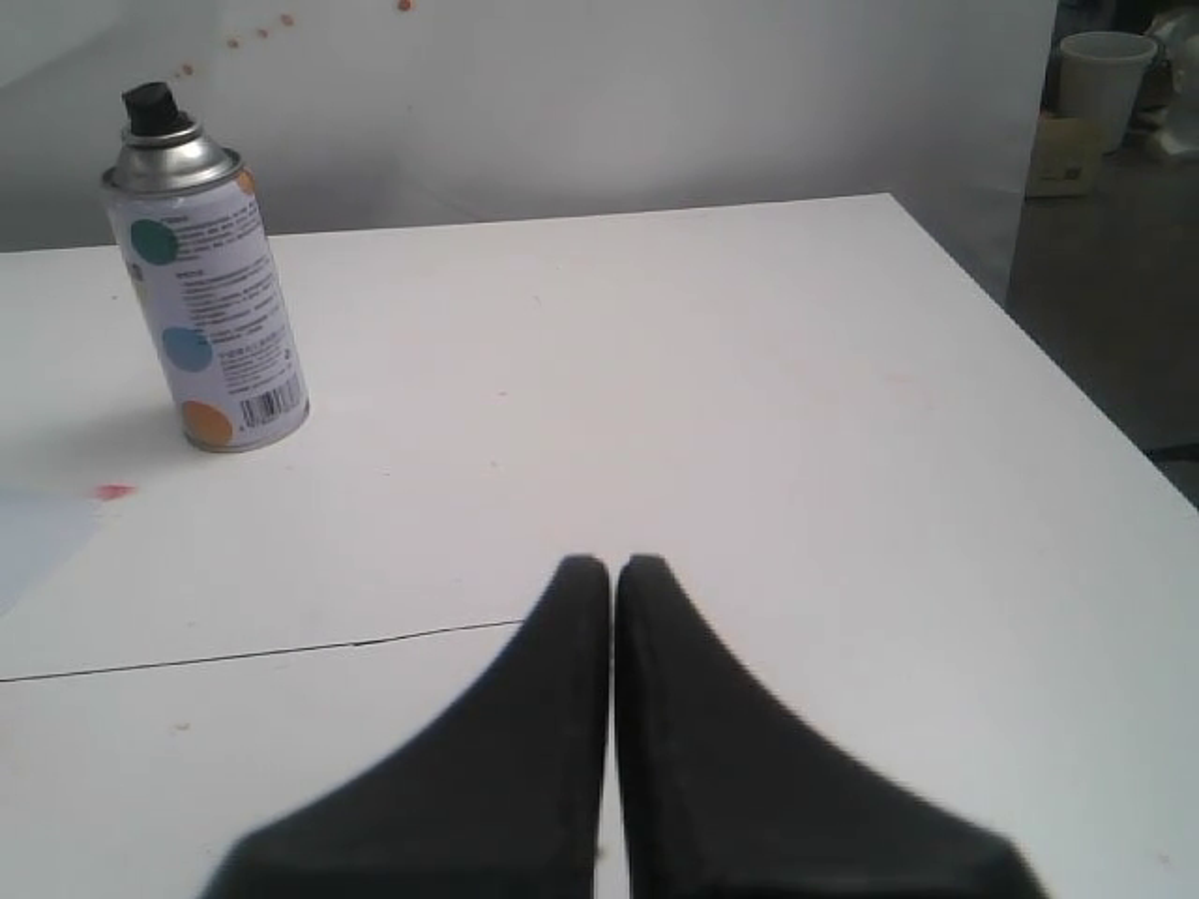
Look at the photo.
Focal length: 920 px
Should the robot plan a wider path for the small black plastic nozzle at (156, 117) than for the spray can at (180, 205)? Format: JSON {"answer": "no"}
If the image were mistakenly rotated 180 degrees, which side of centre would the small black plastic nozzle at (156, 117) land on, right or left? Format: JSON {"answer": "right"}
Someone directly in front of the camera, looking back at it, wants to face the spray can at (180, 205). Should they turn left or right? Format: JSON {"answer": "right"}
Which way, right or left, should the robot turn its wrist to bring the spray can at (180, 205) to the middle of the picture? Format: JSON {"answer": "left"}
